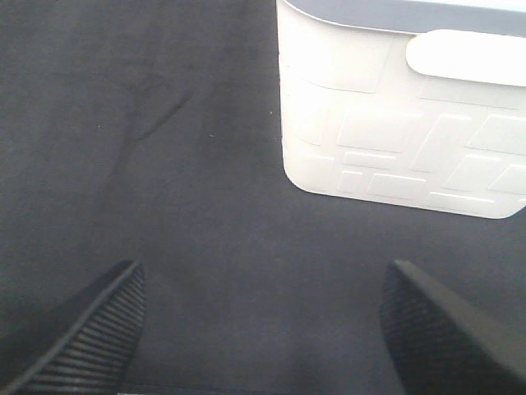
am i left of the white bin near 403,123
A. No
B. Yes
B. Yes
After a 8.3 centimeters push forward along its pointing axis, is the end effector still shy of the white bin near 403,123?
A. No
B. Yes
B. Yes
